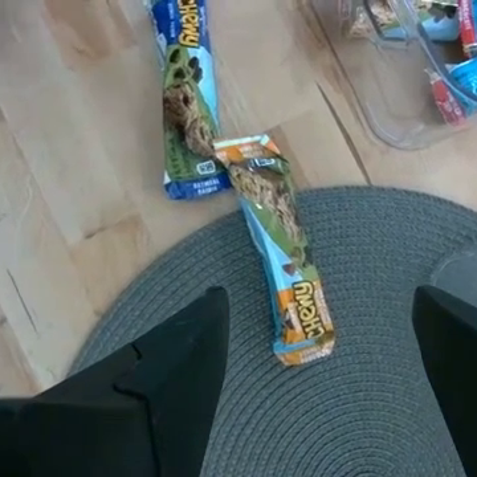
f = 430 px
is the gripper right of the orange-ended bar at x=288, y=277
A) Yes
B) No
A
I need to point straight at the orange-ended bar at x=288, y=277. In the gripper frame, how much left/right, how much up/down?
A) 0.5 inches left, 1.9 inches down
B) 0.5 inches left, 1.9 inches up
A
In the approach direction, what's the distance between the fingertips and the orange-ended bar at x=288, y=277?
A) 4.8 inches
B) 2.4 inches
A
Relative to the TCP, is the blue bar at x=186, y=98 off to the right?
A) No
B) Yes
A
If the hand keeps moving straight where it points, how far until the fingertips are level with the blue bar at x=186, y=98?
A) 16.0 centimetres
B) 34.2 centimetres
A
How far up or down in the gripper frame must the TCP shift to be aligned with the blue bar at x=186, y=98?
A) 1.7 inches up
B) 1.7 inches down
A
